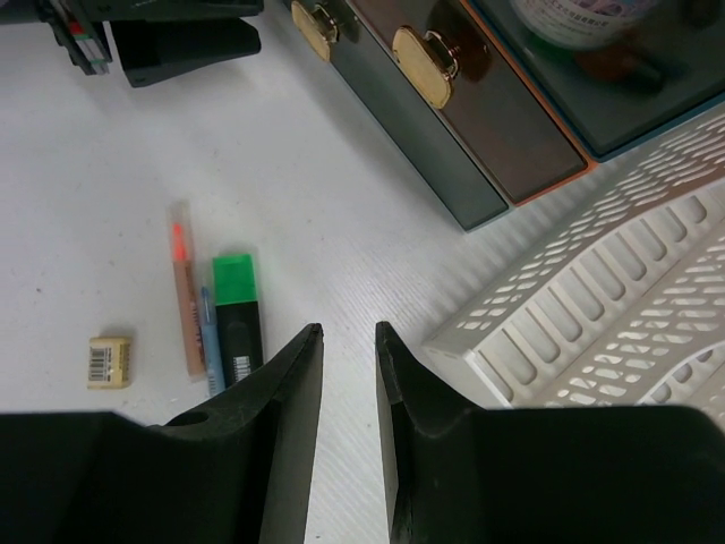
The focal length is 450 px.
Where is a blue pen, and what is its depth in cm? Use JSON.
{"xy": [210, 337], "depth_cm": 29.2}
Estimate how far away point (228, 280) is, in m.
0.29
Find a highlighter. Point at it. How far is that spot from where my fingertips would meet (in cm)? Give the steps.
Where the fingertips would meet: at (349, 333), depth ≈ 14.9 cm
Highlighter: at (238, 308), depth ≈ 29.0 cm
Ahead = object depth − fingertip depth = 29.0 − 14.9 = 14.1 cm
Right of the fingertips ≈ -7.7 cm
Down from the fingertips ≈ 0.3 cm
Straight-line distance = √(ahead² + right² + down²) = √(14.1² + (-7.7)² + 0.3²) = 16.1 cm
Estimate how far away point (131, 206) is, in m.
0.30
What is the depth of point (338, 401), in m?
0.31
